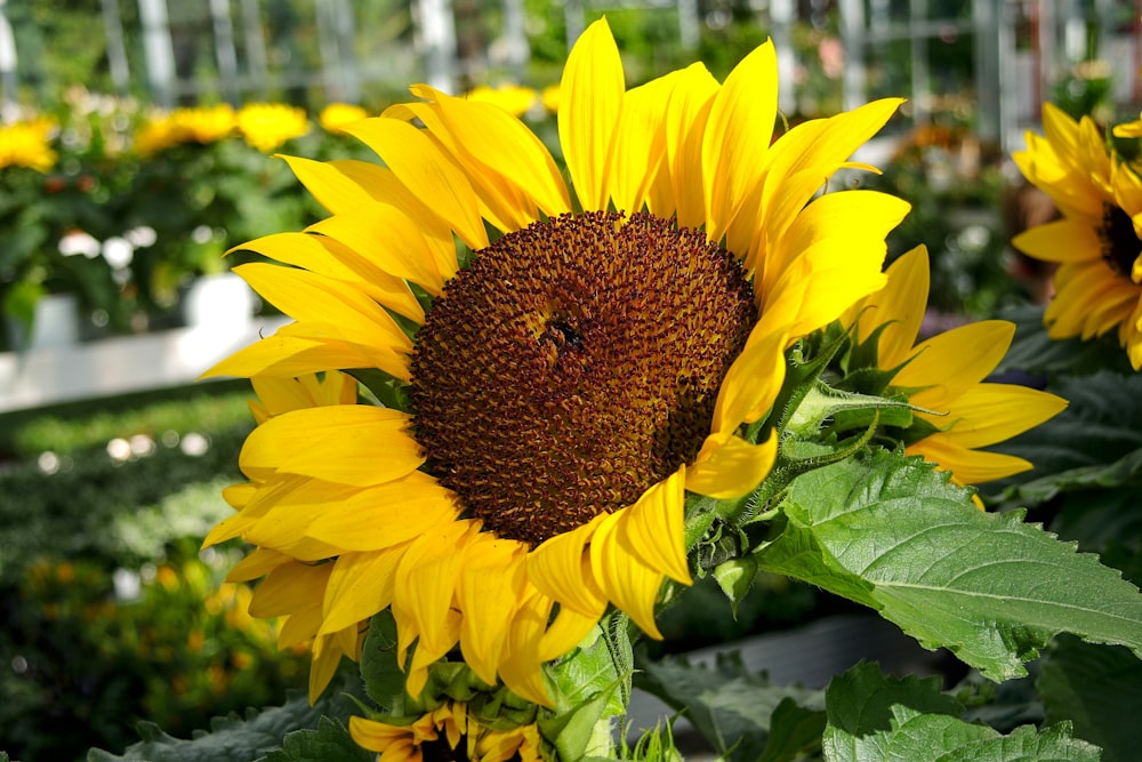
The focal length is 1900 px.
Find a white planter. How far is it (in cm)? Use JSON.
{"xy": [218, 303], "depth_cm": 263.6}
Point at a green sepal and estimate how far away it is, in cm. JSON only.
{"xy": [846, 410], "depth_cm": 50.6}
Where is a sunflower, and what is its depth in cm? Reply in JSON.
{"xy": [538, 353], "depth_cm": 51.7}
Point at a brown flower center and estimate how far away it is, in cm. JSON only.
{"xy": [576, 367], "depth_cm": 51.4}
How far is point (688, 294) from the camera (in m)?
0.519
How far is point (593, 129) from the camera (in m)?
0.554
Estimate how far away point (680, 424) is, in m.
0.507
